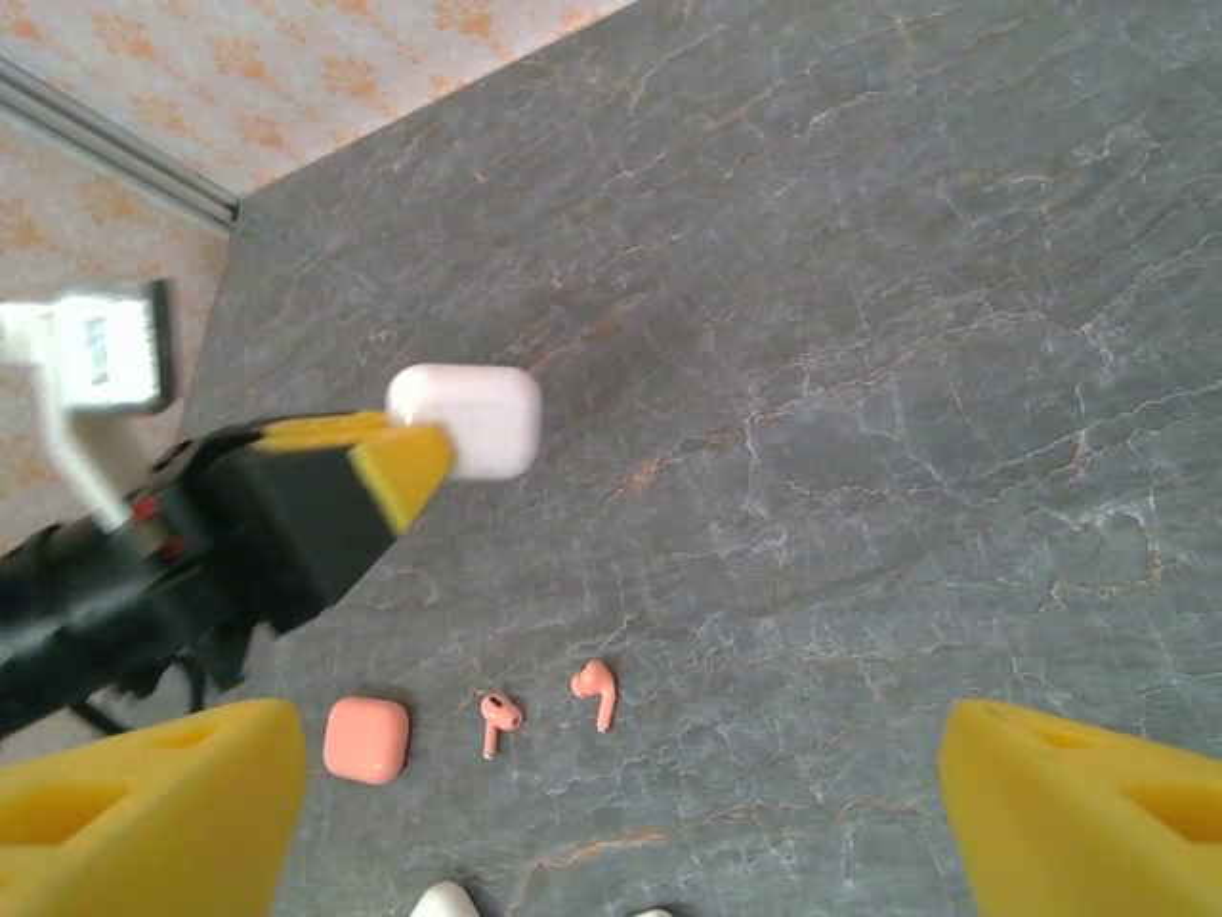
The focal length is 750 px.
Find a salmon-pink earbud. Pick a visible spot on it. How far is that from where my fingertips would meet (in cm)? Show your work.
Where the fingertips would meet: at (621, 733), depth ≈ 9.3 cm
Salmon-pink earbud: at (592, 682), depth ≈ 35.5 cm
Forward = object depth − fingertip depth = 35.5 − 9.3 = 26.2 cm
Right of the fingertips ≈ -1.3 cm
Down from the fingertips ≈ 7.5 cm
Total distance = √(forward² + right² + down²) = √(26.2² + (-1.3)² + 7.5²) = 27.3 cm
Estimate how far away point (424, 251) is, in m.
0.565
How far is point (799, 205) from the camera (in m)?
0.383
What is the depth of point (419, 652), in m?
0.442
